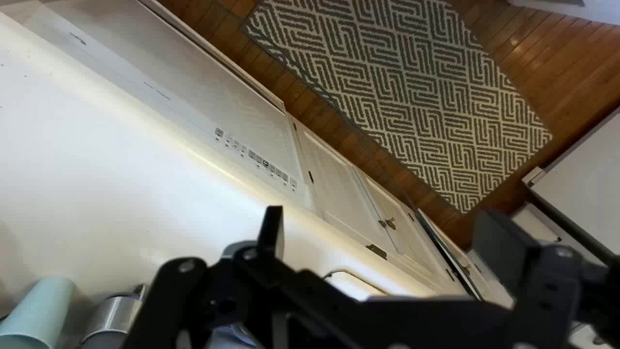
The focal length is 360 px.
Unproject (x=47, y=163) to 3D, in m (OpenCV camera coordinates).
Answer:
(-0.369, -0.020, 0.498)

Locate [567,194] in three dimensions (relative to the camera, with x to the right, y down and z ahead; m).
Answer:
(1.206, 0.080, 1.676)

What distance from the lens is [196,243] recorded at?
0.61m

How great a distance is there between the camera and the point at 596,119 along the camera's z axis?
171.8 cm

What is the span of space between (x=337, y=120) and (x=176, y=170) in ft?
3.35

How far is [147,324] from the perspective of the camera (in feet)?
0.28

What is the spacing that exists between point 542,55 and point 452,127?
458 millimetres

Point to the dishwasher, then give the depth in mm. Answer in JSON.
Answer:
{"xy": [193, 87], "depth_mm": 817}

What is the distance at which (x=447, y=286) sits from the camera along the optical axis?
1117 millimetres

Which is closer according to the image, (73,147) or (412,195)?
(73,147)

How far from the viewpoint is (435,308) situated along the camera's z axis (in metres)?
0.09

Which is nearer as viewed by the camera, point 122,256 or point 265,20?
point 122,256

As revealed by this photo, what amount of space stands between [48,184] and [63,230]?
0.09 meters

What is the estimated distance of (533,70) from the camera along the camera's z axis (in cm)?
152.7

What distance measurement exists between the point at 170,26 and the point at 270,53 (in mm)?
365

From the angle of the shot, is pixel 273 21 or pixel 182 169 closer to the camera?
pixel 182 169

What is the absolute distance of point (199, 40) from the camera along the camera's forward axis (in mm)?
1156

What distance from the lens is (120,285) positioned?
63.0cm
